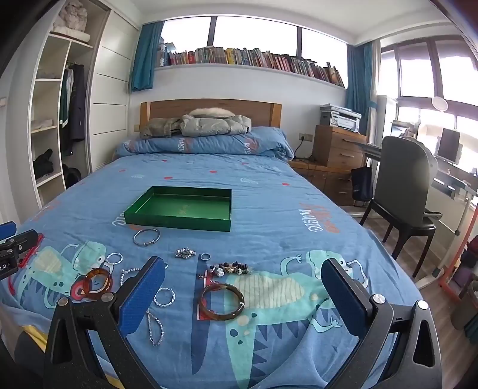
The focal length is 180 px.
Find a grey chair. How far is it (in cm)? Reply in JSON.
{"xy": [400, 185], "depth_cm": 72.7}
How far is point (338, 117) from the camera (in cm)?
162.0
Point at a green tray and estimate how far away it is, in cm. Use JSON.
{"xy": [179, 223], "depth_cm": 44.7}
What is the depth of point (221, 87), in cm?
169.6
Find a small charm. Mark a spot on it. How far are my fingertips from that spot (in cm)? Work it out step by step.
Where the fingertips would meet: at (244, 255), depth ~ 12.9 cm
Small charm: at (185, 253), depth ~ 36.4 cm
Ahead = object depth - fingertip depth = 36.4 - 12.9 = 23.5 cm
Right of the fingertips ~ -12.2 cm
Down from the fingertips ~ 6.6 cm
Distance = sqrt(ahead**2 + right**2 + down**2) = sqrt(23.5**2 + (-12.2)**2 + 6.6**2) = 27.3 cm
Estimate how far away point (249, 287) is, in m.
0.312
